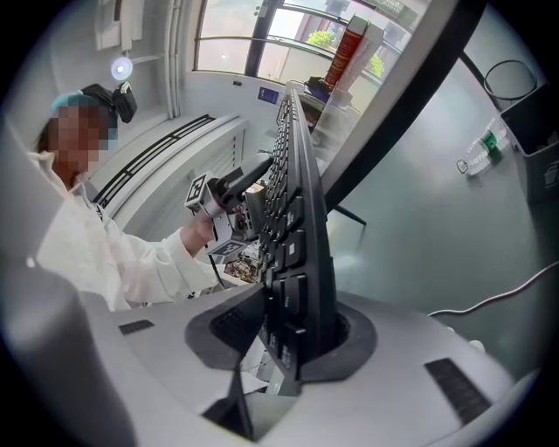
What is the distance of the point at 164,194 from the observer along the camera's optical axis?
150.0 centimetres

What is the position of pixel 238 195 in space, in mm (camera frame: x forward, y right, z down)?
(197, -61, -41)

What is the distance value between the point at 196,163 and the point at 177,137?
121.6 centimetres

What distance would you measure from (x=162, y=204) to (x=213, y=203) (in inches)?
100.12

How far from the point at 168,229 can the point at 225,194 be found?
9.700 ft

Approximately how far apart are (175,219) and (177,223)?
0.433 ft

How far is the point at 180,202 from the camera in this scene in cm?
234.1

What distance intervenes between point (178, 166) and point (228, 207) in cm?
209.2

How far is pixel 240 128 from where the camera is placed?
107.00 inches

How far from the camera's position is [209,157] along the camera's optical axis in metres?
2.614

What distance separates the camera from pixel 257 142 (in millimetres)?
3249

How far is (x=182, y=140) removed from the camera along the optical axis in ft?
5.806

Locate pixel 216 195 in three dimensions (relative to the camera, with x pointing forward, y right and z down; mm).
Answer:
(205, -101, -43)

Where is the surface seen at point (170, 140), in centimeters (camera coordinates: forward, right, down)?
(212.3, -231.0, -177.0)

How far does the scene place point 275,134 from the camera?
281.4cm

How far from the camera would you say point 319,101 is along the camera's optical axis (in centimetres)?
179.4

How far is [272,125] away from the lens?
8.977ft
